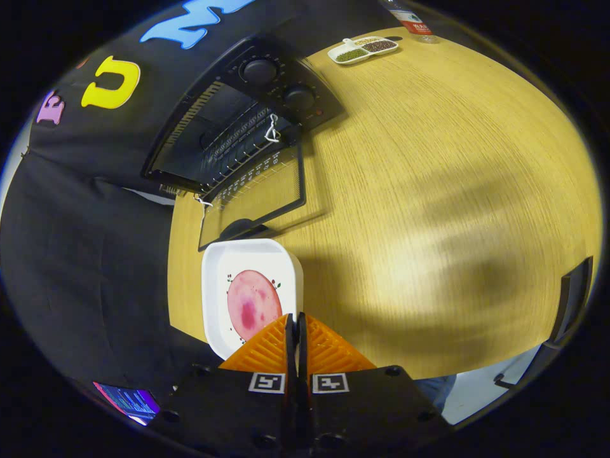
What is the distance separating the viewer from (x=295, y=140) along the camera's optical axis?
0.818 feet

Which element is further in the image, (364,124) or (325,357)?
(364,124)

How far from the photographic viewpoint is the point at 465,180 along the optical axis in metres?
0.150

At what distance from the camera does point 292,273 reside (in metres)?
0.143

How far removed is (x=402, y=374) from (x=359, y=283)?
15.2 cm

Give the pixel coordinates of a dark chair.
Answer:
(572, 299)

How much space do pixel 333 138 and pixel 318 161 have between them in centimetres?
4.3

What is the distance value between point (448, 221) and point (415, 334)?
0.127 m

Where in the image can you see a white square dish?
[214, 280]

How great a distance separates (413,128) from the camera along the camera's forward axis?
0.617 feet

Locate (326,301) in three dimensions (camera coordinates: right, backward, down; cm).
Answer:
(2.5, -22.4, 9.5)

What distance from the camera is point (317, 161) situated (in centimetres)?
27.2

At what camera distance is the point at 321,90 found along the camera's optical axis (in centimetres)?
19.5

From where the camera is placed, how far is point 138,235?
805 millimetres

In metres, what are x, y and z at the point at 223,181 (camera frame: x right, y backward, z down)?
(-0.144, -0.345, -0.098)

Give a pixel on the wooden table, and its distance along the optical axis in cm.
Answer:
(429, 191), 17.4 cm

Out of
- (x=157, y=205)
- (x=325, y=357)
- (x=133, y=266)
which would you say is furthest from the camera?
(x=157, y=205)

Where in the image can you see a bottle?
[413,22]

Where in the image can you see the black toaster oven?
(246, 121)

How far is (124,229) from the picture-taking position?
29.40 inches

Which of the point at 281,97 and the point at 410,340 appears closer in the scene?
the point at 410,340

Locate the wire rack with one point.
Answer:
(246, 146)

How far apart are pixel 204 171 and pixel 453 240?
440 mm
